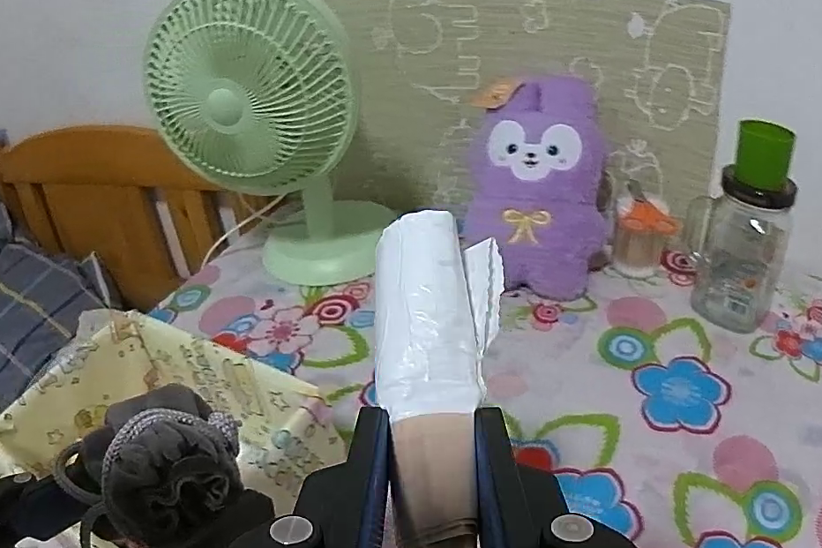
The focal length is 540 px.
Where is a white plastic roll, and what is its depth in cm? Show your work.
Position in the image: (432, 302)
Endpoints: (377, 397), (483, 397)
Size in pixels = 483 - 377 = 106 px
Physical size ~ 2.5 cm
Distance = focal length * physical size / size in pixels = 540 * 2.5 / 106 = 12.7 cm
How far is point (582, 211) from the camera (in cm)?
49.3
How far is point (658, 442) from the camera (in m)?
0.36
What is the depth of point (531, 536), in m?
0.08
